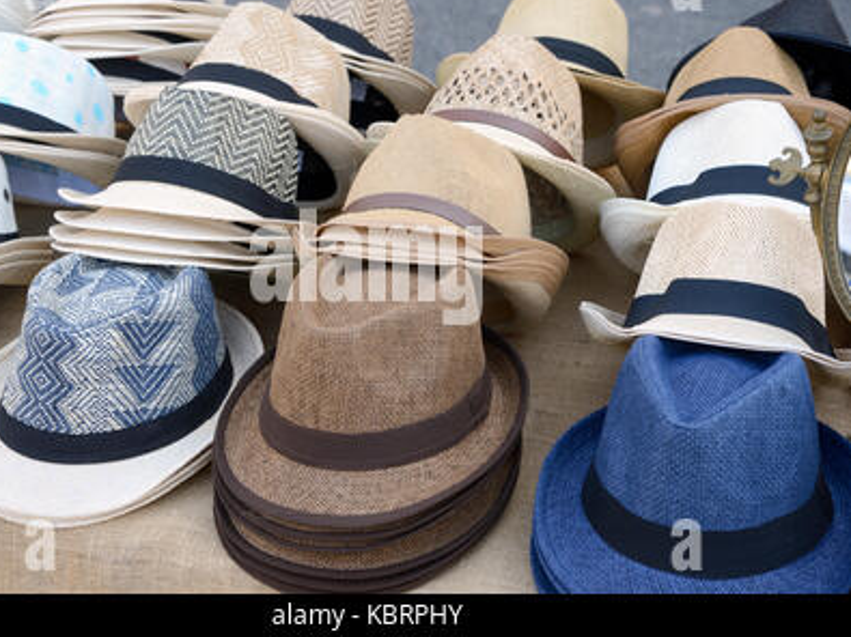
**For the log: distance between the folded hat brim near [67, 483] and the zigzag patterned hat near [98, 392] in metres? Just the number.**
0.083

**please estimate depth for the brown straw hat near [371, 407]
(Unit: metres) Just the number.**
1.074

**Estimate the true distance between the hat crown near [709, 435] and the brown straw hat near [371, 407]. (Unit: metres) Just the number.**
0.264

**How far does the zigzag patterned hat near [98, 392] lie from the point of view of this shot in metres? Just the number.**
1.177

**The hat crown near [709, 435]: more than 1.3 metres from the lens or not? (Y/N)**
N

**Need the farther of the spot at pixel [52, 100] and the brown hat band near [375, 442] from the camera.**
spot at pixel [52, 100]

